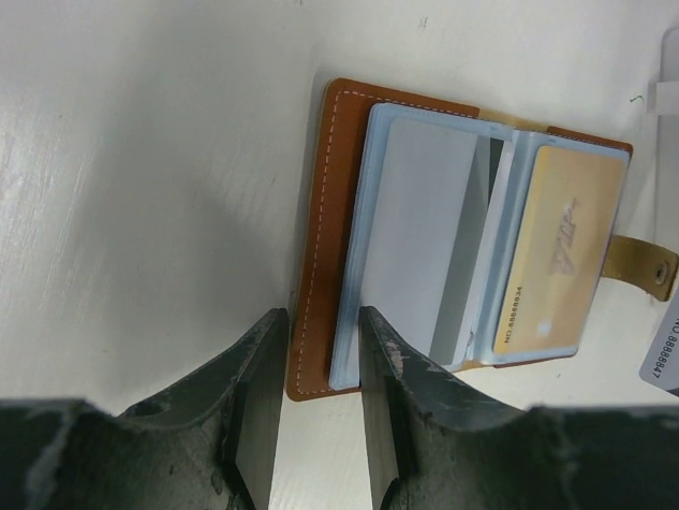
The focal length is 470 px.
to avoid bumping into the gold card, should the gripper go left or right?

Left.

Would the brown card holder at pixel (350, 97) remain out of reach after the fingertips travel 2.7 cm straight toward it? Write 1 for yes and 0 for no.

1

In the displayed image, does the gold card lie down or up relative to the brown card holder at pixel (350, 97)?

Down.

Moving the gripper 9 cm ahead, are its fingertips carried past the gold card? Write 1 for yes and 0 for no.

1

